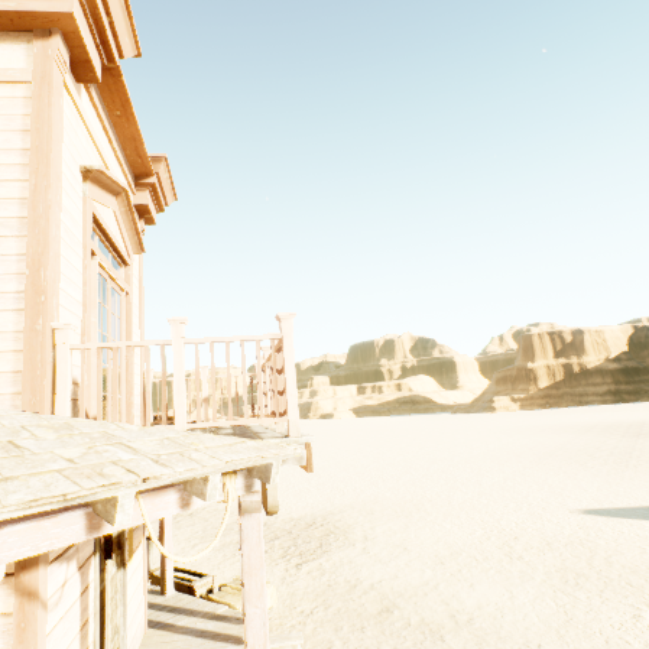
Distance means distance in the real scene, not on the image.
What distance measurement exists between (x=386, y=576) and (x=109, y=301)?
27.4 feet

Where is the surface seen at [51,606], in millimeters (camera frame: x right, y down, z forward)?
(-2147, 2207, 3410)

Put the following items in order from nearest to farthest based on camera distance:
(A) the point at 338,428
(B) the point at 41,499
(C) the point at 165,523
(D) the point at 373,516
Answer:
(B) the point at 41,499, (C) the point at 165,523, (D) the point at 373,516, (A) the point at 338,428

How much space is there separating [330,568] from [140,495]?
30.4 feet

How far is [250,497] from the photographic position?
11.5ft

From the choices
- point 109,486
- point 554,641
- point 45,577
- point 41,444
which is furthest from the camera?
point 554,641

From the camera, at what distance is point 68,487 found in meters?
2.14

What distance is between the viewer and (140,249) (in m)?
7.11

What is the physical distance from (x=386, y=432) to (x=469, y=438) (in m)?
15.5

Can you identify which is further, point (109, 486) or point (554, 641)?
point (554, 641)

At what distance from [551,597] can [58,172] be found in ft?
33.9

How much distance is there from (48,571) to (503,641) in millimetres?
6898

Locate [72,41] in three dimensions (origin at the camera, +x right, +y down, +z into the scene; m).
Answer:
(-2.39, -2.68, 4.12)

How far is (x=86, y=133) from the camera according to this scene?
193 inches

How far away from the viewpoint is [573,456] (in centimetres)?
2780

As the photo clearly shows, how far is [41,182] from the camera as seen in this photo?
3680 mm

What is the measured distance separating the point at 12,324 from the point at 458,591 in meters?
9.25

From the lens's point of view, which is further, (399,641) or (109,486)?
(399,641)

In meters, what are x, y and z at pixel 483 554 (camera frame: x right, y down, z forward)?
(3.66, 5.42, 11.43)

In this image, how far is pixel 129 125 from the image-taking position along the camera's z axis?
6.07 m

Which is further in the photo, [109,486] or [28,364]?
[28,364]

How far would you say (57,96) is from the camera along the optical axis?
12.9 ft

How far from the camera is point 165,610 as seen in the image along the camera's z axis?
7652 millimetres
